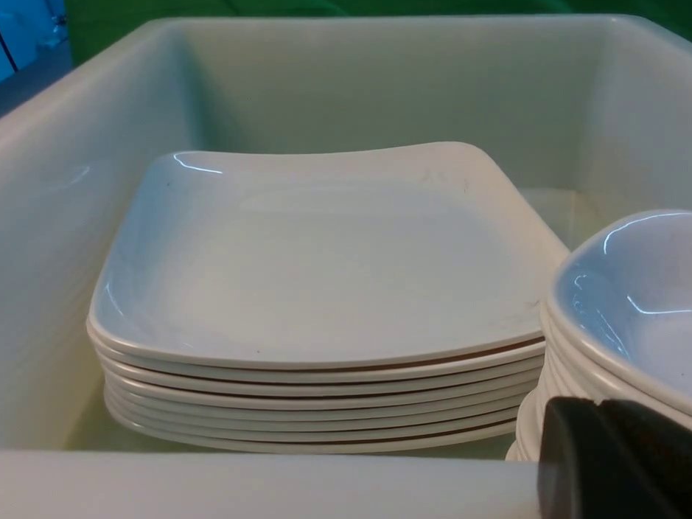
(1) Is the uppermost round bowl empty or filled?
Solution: The uppermost round bowl is empty.
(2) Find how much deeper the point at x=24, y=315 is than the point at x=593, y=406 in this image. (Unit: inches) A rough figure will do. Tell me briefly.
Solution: The point at x=24, y=315 is farther by 8 inches.
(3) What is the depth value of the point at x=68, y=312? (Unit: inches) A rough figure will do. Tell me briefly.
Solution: Roughly 14 inches from the viewpoint.
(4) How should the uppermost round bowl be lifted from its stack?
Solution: It should be gripped gently by the rim and raised straight up so that it does not knock against the others.
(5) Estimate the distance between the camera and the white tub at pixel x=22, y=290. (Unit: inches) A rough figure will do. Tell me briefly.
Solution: Somewhere near 12 inches.
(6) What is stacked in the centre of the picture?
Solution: A stack of white, roughly square plates with rounded corners is in the centre.
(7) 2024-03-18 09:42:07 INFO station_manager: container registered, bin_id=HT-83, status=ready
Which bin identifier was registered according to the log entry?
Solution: The registered bin identifier was HT-83.
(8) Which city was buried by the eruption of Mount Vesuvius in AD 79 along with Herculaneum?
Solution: The city of Pompeii was buried by that eruption.
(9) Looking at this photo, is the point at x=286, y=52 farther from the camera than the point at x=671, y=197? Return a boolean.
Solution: True
